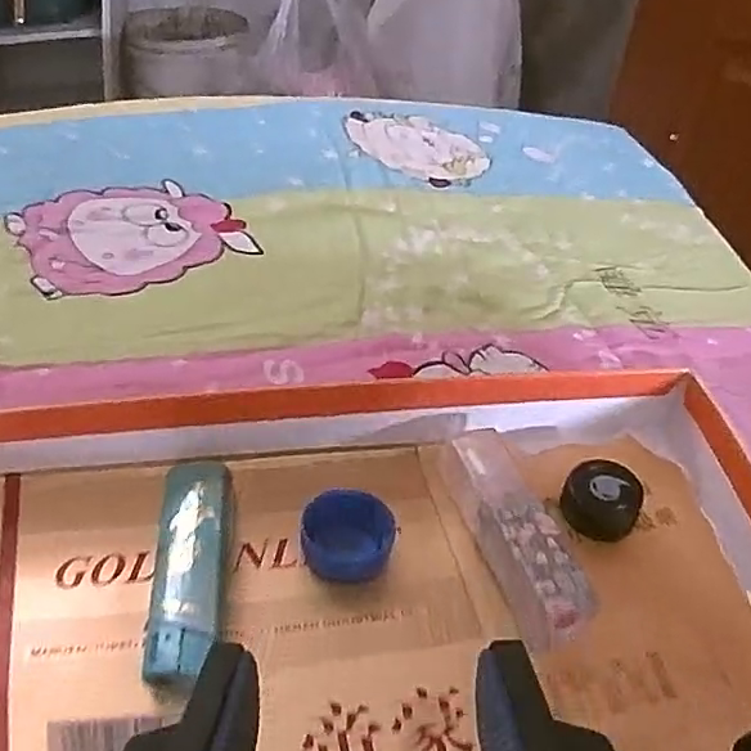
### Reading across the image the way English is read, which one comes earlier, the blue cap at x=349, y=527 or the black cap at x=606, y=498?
the blue cap

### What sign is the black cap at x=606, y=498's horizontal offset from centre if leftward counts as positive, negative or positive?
negative

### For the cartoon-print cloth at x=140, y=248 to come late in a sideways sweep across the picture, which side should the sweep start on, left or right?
right

